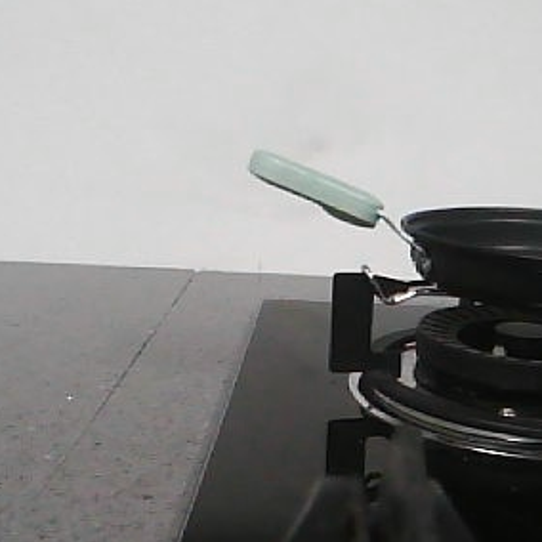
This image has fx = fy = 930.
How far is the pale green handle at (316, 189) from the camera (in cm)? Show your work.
Real span ≈ 6.3 cm
Edge pixels: (251, 162), (381, 217)
Span in the image = √((381 − 251)² + (217 − 162)²) = 141 px
Depth = focal length × real span / span in the image = 930 × 6.3 / 141 = 41.6 cm
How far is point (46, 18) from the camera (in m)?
0.67
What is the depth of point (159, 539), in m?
0.34
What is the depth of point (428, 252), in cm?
42.6
